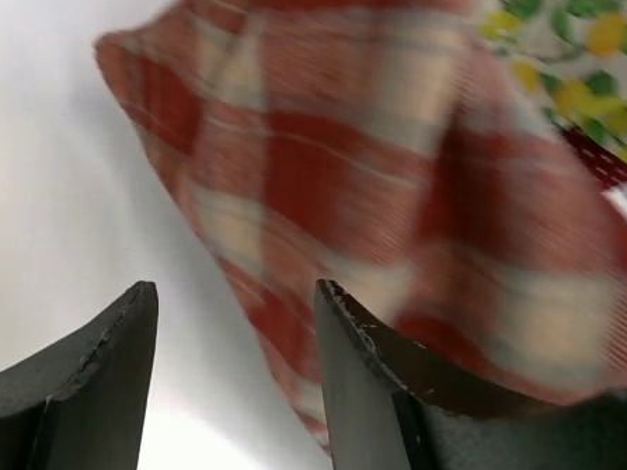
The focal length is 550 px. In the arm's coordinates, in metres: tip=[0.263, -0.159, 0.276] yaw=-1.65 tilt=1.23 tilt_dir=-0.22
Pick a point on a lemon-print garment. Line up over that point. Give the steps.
Lemon-print garment: at (599, 58)
Where the gripper would land: (95, 363)
Offset right in the image ≈ 0.240 m
Offset up in the image ≈ 0.157 m
Image right, in the arm's axes = (cos(yaw), sin(yaw)) = (cos(-1.65), sin(-1.65)) = (-0.079, -0.997)
Image up, in the arm's axes = (-sin(yaw), cos(yaw)) = (0.997, -0.079)
Move = offset right * image right + offset up * image up = 0.240 * (-0.079, -0.997) + 0.157 * (0.997, -0.079) = (0.138, -0.252) m
Goal = tip + move = (0.263, -0.159) + (0.138, -0.252) = (0.401, -0.411) m
Length of the move = sqrt(0.138^2 + (-0.252)^2) = 0.287 m
Lined up before the move (within 0.02 m)? 0.287 >= 0.02, so no
